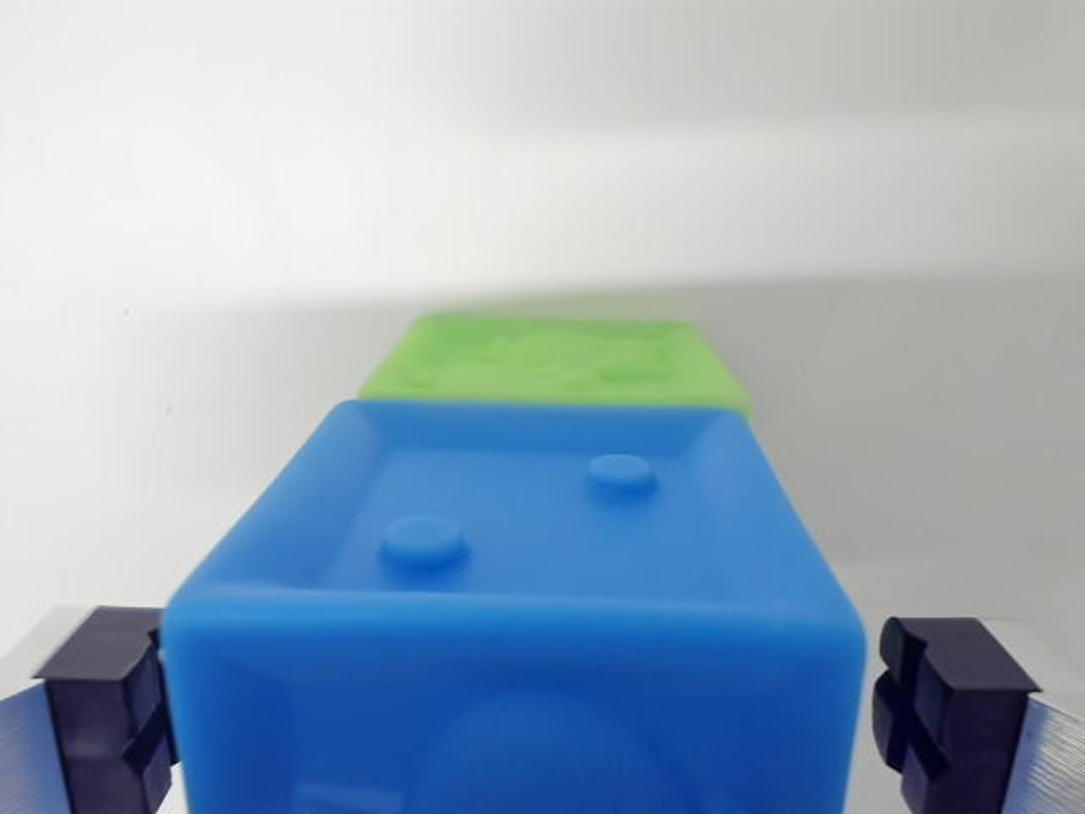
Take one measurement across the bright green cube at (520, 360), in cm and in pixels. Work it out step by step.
Real size ≈ 5.3 cm
Opposite edges: (388, 355), (724, 369)
Size in pixels = √((724 − 388)² + (369 − 355)²) = 336 px
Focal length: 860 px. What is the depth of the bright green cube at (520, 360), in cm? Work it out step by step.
Depth = focal length × real size / size in pixels = 860 × 5.3 / 336 = 13.6 cm
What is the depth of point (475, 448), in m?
0.105
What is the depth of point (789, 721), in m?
0.070
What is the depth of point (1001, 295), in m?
0.159
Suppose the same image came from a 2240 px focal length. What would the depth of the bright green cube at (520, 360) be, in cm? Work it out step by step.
Depth = focal length × real size / size in pixels = 2240 × 5.3 / 336 = 35.3 cm
